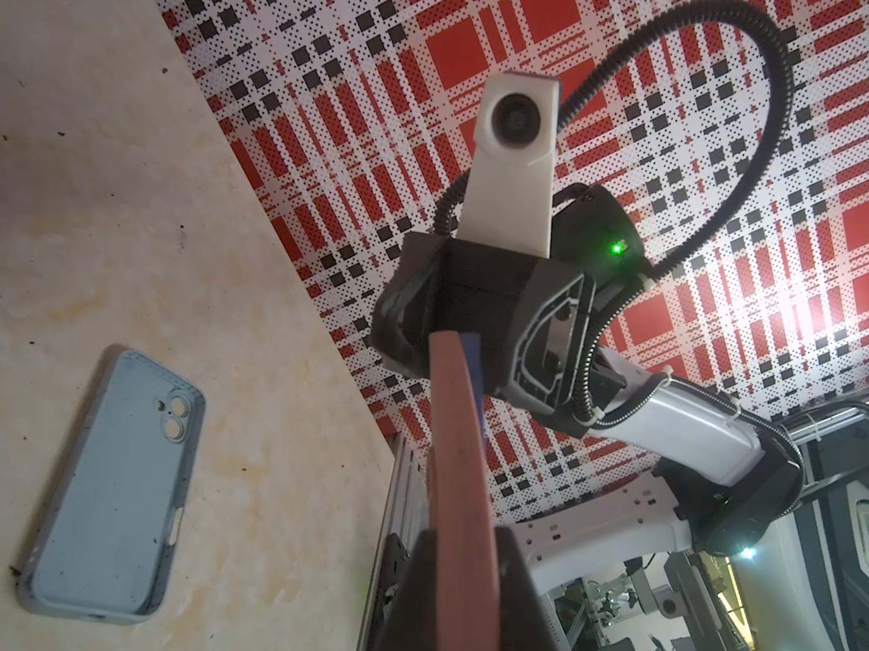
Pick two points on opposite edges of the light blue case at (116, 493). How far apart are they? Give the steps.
Physical span ≈ 7.7 cm
Endpoints: (63, 472), (180, 519)
Span in pixels = √((180 − 63)² + (519 − 472)²) = 126 px
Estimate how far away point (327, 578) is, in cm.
41.8
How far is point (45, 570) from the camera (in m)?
0.21
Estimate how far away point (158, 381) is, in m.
0.32
